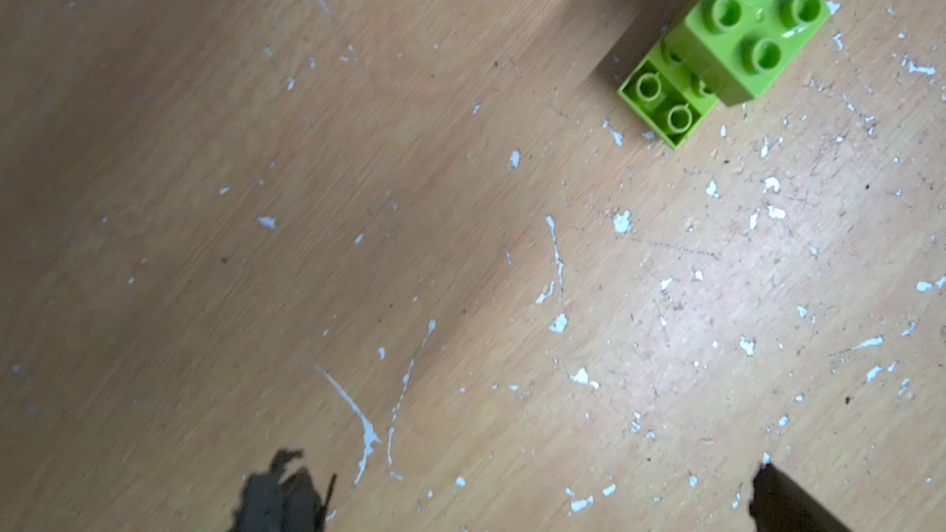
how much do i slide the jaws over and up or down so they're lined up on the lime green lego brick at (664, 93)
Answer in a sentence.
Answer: The offset is 5.4 centimetres right and 5.7 centimetres up.
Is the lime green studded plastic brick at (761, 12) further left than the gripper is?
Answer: No.
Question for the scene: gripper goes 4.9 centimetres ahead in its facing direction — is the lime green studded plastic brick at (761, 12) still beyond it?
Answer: Yes.
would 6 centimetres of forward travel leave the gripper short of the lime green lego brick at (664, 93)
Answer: Yes.
